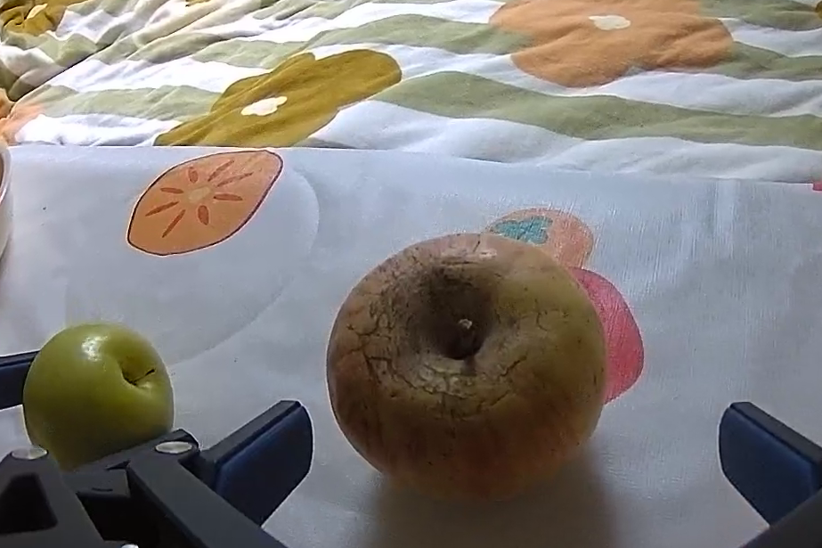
**If this photo were rotated 90 degrees counterclockwise, would the green apple at (98,393) be below or above the large wrinkled brown apple at (464,348)?
a) above b) below**
b) below

**Cutting the photo along a vertical line between the large wrinkled brown apple at (464,348) and the green apple at (98,393), which half, left or right, would the large wrinkled brown apple at (464,348) end up in?
a) left b) right**
b) right

